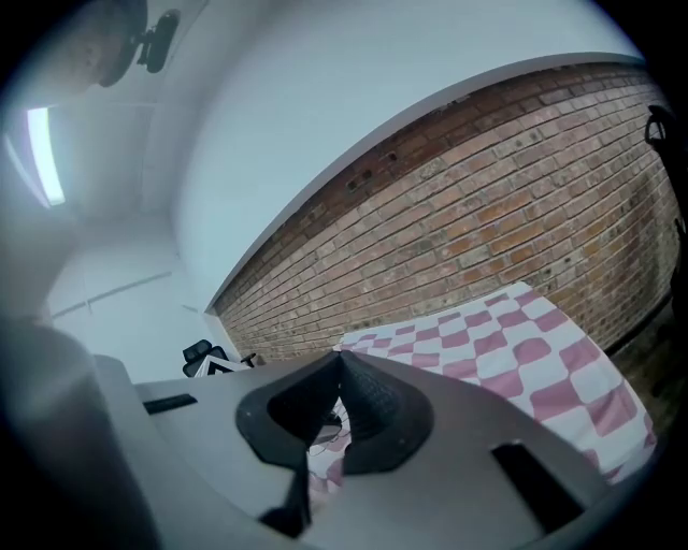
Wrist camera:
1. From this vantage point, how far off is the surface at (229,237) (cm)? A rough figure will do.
91 centimeters
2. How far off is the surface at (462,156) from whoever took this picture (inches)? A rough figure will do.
16 inches
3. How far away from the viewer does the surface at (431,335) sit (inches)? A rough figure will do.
19 inches
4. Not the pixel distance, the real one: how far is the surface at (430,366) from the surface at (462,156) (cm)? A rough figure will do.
67 centimeters
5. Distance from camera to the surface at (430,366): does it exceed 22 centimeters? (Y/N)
Y
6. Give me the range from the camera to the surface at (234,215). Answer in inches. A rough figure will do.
32 inches
